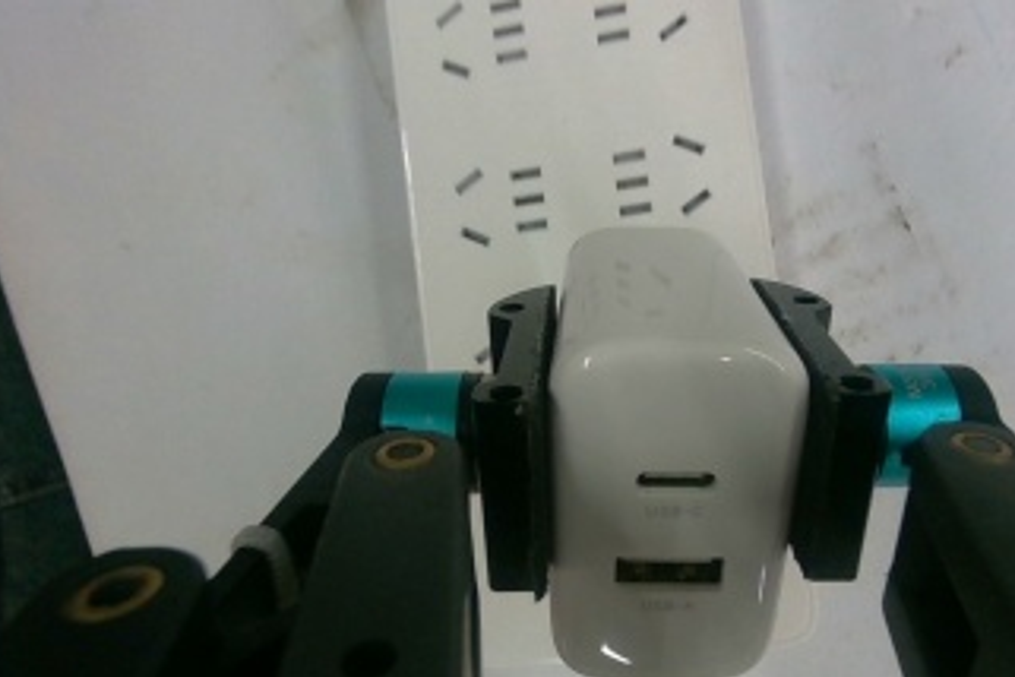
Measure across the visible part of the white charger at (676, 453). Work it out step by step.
True size ≈ 3.1 cm
Opposite edges: (554, 453), (798, 453)
Size in pixels = 798 - 554 = 244 px
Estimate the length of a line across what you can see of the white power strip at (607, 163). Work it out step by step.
True size ≈ 8.5 cm
Opposite edges: (410, 188), (758, 145)
Size in pixels = √((758 - 410)² + (188 - 145)²) = 351 px
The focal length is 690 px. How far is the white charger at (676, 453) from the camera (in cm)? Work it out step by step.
Distance = focal length × true size / size in pixels = 690 × 3.1 / 244 = 8.8 cm
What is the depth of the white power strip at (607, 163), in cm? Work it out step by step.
Distance = focal length × true size / size in pixels = 690 × 8.5 / 351 = 16.7 cm
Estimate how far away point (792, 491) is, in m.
0.090
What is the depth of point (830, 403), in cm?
8.3
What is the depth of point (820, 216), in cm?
18.6
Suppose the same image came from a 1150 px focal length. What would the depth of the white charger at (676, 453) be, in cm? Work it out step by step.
Distance = focal length × true size / size in pixels = 1150 × 3.1 / 244 = 14.6 cm
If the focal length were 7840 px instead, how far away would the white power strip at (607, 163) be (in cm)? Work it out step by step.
Distance = focal length × true size / size in pixels = 7840 × 8.5 / 351 = 189.9 cm
